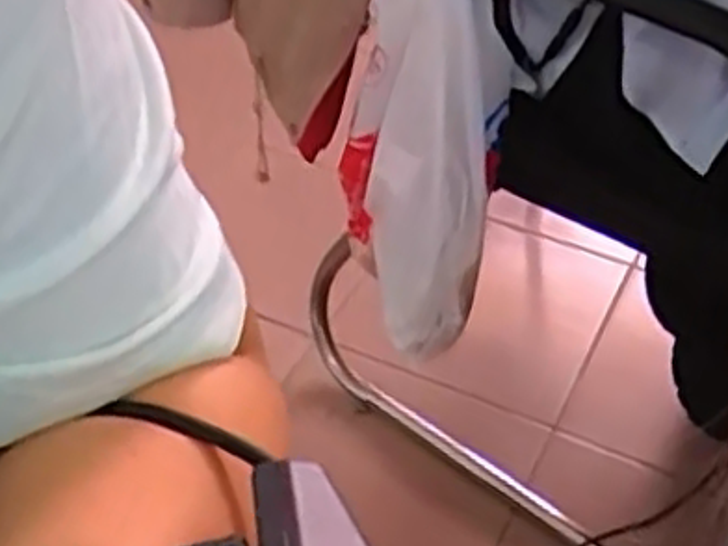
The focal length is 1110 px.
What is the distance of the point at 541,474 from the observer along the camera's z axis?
1.31m

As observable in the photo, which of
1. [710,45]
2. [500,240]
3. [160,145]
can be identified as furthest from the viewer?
[500,240]

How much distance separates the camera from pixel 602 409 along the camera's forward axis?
137.9 cm

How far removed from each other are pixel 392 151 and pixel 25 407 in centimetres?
73.3

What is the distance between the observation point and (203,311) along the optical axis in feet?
1.01

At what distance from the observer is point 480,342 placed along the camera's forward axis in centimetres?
145.5

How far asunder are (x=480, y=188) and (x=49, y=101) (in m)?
0.77

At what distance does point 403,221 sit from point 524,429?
444mm

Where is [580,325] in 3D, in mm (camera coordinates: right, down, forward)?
(344, 84, 1742)

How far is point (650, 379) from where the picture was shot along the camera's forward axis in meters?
1.45

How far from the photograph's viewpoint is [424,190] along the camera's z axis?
989 mm

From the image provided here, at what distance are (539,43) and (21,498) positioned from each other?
0.83 meters

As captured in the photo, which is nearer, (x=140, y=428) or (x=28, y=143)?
(x=28, y=143)

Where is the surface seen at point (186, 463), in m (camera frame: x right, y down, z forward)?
(-0.045, 0.048, 0.283)

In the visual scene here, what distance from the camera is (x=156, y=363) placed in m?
0.30

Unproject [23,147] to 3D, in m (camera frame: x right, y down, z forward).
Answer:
(-0.071, -0.026, 0.234)

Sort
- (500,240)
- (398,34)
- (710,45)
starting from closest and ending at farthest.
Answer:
(710,45)
(398,34)
(500,240)

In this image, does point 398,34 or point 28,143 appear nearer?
point 28,143

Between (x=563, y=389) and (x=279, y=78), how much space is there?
570 millimetres

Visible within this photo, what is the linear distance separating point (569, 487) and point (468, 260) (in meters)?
0.42

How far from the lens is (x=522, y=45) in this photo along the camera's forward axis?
103.7 centimetres

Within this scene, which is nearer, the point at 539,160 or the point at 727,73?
the point at 727,73

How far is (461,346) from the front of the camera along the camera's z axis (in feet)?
4.66
